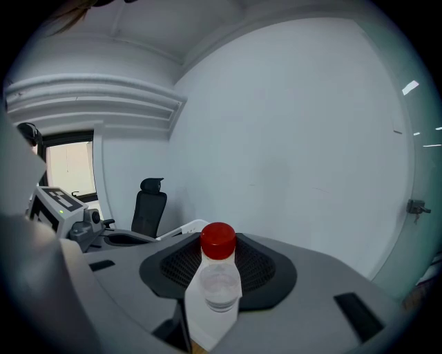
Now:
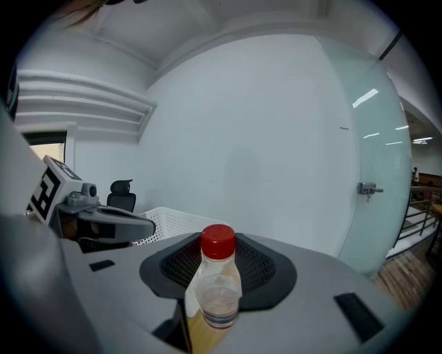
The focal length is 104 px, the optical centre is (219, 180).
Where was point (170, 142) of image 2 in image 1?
[203, 139]
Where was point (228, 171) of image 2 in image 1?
[273, 174]
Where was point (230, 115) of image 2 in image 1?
[275, 107]
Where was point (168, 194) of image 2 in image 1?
[199, 194]
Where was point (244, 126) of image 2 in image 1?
[293, 120]
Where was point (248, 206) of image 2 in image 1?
[293, 216]
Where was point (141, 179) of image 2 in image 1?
[172, 177]
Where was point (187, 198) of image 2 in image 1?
[221, 200]
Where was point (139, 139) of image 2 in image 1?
[170, 136]
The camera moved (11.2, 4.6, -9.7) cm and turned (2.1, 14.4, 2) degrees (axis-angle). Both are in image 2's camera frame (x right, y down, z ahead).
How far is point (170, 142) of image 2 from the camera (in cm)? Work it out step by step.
In image 1: (203, 139)
Lens distortion: too large to triangulate
Depth ≈ 102.9 cm
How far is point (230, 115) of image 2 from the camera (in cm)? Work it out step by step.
In image 1: (275, 107)
Lens distortion: too large to triangulate
Depth ≈ 74.5 cm
